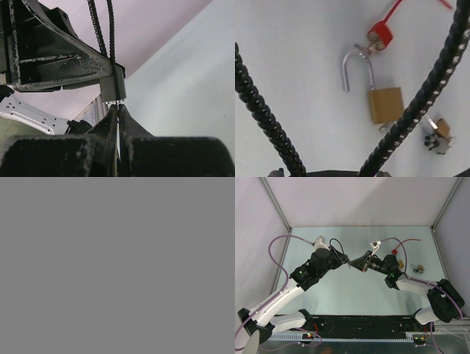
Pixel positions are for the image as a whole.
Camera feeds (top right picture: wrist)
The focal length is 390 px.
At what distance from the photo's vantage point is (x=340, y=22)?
1.831ft

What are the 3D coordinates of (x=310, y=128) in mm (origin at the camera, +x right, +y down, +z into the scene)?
(-54, 51, 487)

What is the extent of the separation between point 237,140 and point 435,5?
473 millimetres

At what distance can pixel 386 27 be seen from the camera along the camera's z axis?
1.967 feet

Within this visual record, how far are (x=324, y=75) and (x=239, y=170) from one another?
0.173 m

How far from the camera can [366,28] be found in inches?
23.35

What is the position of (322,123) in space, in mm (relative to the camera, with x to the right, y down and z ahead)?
(-39, 46, 502)

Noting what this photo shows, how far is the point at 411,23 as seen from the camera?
0.677 metres

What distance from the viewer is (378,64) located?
0.599m

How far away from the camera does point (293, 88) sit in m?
0.480

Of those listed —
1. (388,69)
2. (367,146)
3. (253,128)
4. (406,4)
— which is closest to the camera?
(253,128)

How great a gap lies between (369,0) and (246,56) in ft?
0.797

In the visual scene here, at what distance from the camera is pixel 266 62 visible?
46.0cm

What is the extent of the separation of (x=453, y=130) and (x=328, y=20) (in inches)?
12.78

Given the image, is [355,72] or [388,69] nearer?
[355,72]

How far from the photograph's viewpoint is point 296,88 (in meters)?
0.483

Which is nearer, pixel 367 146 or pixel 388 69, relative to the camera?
pixel 367 146

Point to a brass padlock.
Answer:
(385,103)
